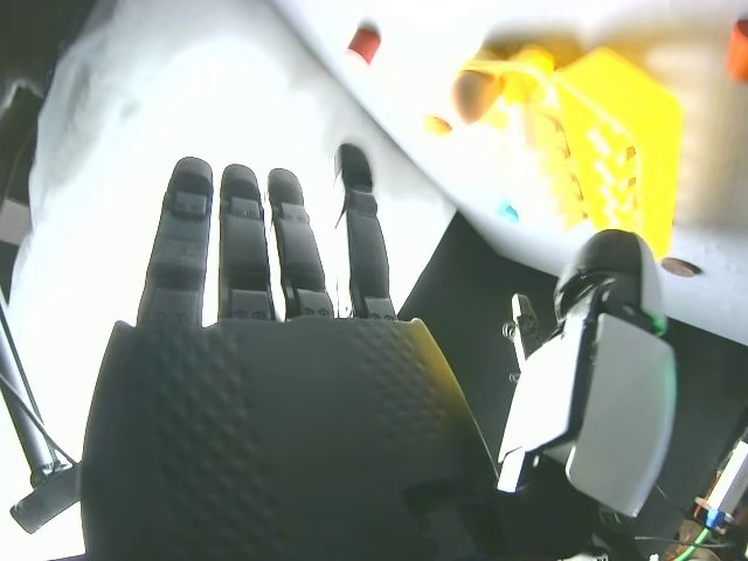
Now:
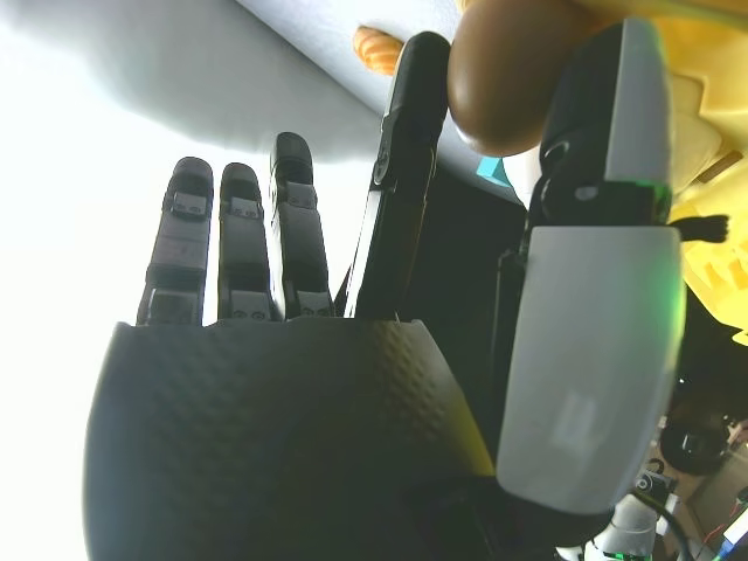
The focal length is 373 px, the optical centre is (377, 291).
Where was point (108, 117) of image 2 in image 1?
[294, 145]
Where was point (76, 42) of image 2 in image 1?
[292, 110]
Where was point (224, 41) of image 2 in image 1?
[355, 124]
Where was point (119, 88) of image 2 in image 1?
[303, 134]
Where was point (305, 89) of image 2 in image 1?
[391, 159]
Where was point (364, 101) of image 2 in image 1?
[425, 174]
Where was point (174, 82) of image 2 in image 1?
[327, 137]
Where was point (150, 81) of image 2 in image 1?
[317, 134]
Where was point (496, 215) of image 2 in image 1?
[517, 277]
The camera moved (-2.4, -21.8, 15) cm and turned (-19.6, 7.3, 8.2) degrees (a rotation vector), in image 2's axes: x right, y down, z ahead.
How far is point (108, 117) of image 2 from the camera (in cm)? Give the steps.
Same point in image 1: (294, 145)
Lens distortion: too large to triangulate
Estimated depth ≈ 25.5 cm
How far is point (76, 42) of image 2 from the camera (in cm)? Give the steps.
Same point in image 1: (292, 110)
Lens distortion: too large to triangulate
Estimated depth ≈ 22.8 cm
